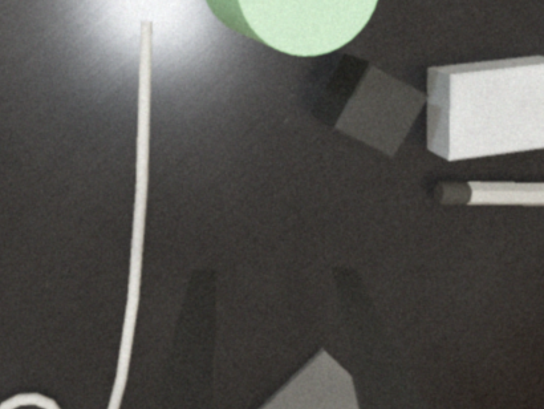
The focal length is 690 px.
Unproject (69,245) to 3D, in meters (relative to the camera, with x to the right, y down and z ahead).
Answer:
(-0.084, 0.017, 0.285)

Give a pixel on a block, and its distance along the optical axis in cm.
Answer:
(496, 106), 29.2 cm

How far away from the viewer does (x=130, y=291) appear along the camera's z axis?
0.967 ft

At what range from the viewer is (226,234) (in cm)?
30.2

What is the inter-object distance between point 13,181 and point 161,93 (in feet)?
0.225

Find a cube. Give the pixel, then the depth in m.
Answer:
(369,105), 0.268 m

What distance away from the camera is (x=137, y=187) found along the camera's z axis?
28.1 centimetres

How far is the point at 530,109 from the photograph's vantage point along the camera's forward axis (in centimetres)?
29.6

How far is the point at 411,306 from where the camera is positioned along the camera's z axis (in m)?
0.340

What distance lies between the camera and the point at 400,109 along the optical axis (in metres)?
0.272

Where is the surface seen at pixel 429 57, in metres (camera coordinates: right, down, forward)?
(0.069, -0.064, 0.300)

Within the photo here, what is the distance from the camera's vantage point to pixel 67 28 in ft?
0.840

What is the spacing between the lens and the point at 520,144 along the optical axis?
30.1 cm
